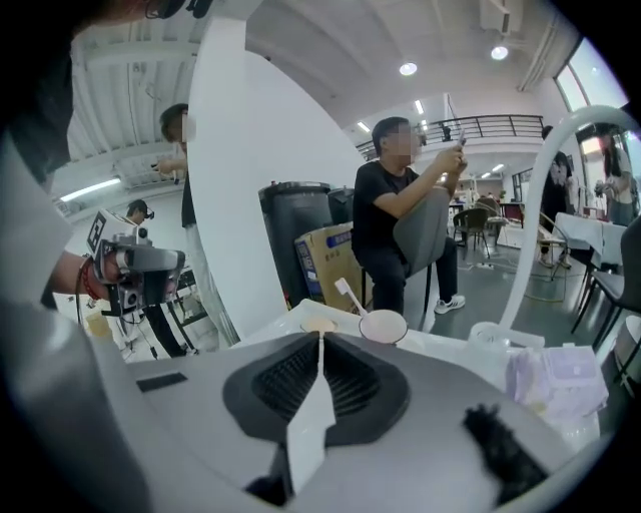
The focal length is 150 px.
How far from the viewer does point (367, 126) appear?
395.7 cm

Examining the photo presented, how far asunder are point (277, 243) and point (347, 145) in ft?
9.316

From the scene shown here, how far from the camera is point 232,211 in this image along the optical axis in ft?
1.724

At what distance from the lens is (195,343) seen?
1364 millimetres

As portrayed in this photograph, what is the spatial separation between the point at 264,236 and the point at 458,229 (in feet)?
8.635

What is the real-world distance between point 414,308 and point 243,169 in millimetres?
1399

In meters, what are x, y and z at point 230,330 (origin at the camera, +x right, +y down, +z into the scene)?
(-0.543, 0.435, 0.765)

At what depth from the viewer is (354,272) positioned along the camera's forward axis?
1063mm

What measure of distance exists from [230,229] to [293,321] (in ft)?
1.358

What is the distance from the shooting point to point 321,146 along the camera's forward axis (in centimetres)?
211.4

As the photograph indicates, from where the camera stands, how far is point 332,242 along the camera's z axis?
0.933m

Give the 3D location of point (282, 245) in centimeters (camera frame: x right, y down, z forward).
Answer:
(-25.5, -7.0, 95.4)

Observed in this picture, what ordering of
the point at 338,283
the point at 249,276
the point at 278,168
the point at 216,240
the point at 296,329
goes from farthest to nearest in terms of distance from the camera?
the point at 278,168 > the point at 249,276 > the point at 216,240 > the point at 296,329 > the point at 338,283

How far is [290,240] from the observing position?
3.145 feet

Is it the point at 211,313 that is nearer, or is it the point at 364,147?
the point at 211,313

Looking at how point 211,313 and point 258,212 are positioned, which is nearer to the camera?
point 258,212

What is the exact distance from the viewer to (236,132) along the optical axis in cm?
48.1

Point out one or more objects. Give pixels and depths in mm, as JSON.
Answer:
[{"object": "cup", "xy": [383, 326], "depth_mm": 218}, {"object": "white toothbrush", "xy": [342, 286], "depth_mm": 248}]
